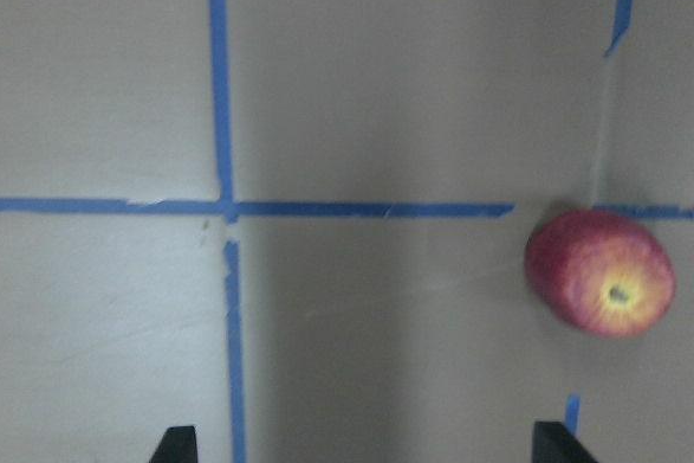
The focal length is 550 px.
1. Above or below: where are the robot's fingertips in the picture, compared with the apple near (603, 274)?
below
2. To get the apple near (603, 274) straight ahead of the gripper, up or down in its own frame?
up
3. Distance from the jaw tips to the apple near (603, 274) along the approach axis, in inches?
approximately 6 inches
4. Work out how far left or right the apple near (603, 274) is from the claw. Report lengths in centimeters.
14 centimeters to the right
